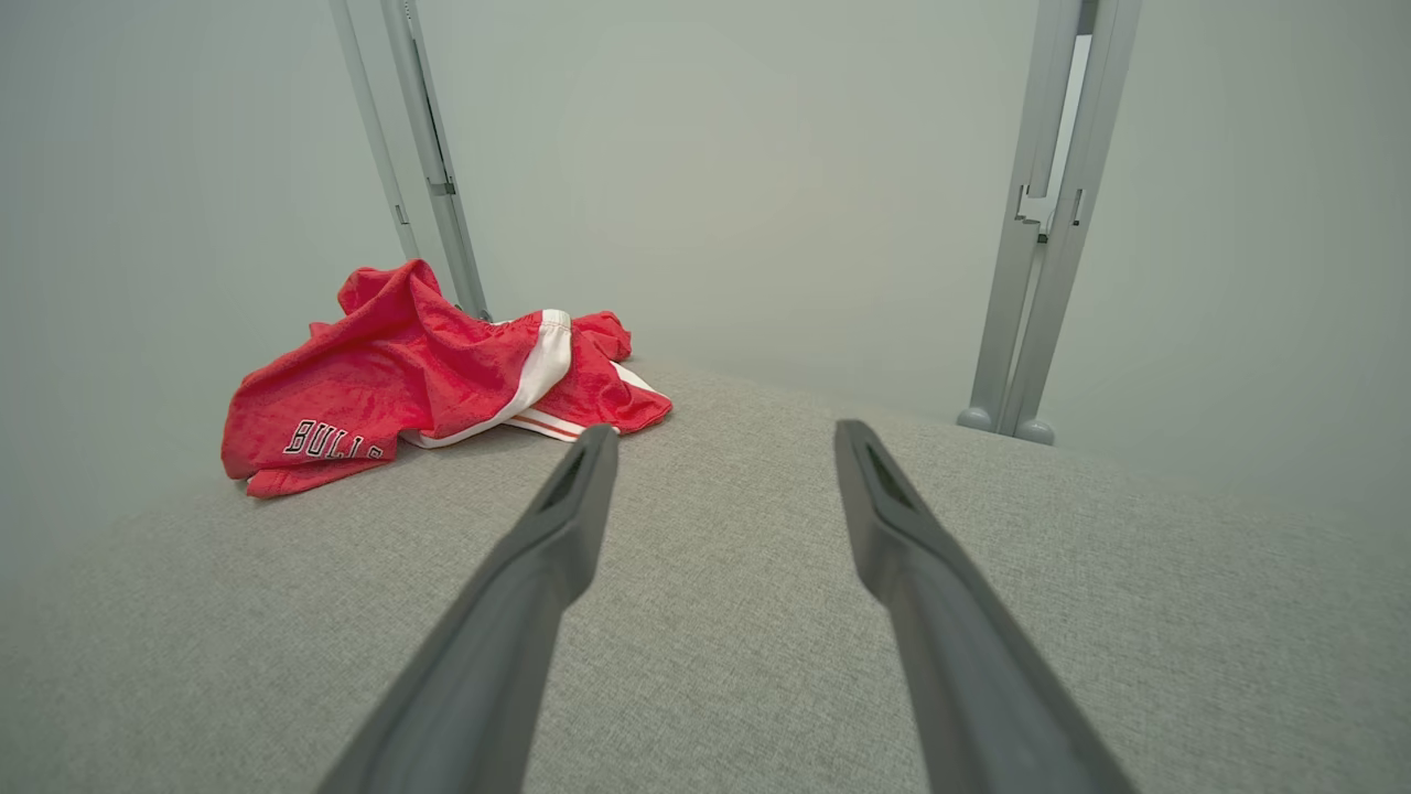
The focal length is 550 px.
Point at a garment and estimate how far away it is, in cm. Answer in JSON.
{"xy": [419, 373], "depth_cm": 39.2}
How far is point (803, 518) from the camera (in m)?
0.305
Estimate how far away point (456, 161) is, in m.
1.028
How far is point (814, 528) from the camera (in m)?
0.298
